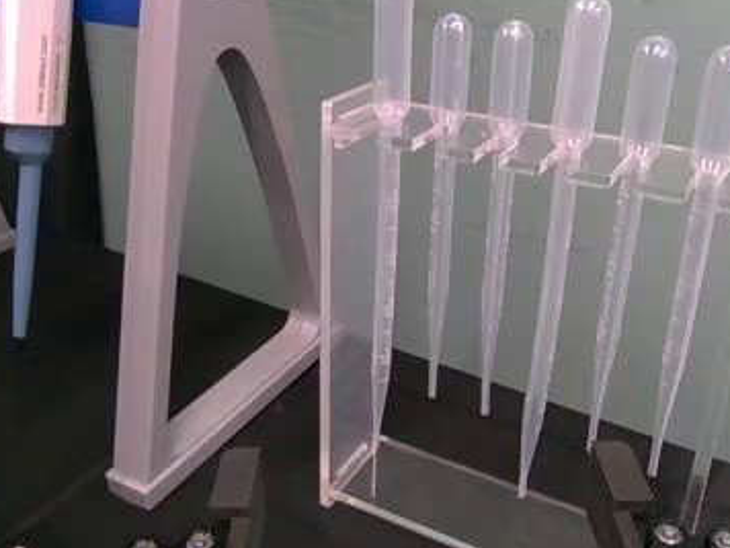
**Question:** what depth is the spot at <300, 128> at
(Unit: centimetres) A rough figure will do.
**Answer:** Estimated at 85 centimetres.

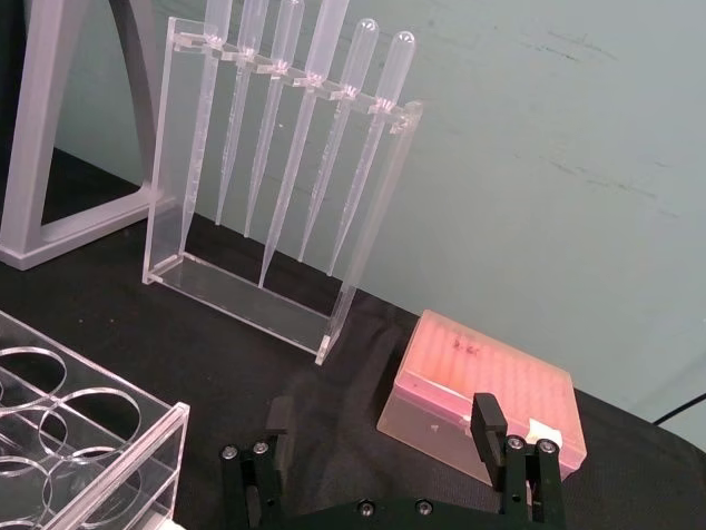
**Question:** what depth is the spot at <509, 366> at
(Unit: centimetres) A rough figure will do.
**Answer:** Estimated at 30 centimetres.

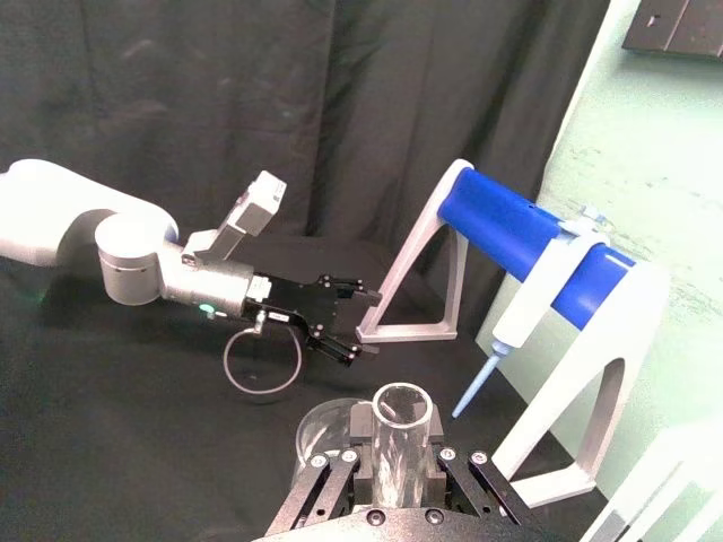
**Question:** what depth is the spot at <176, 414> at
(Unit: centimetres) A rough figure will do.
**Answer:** Estimated at 46 centimetres.

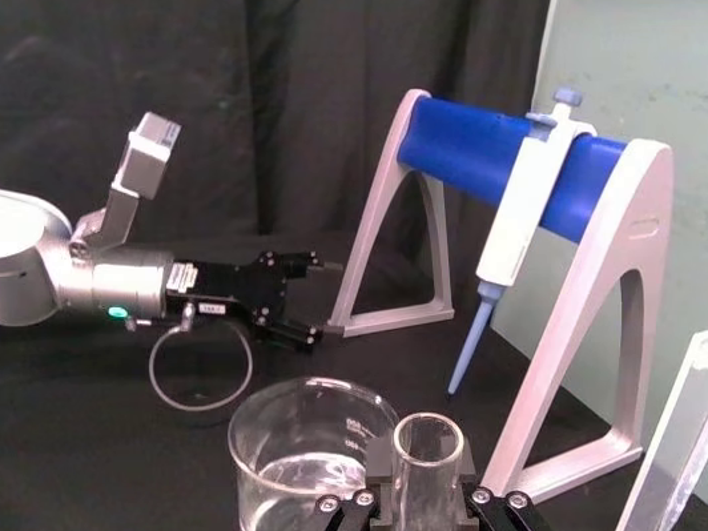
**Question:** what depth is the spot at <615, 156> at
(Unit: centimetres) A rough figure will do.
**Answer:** Estimated at 33 centimetres.

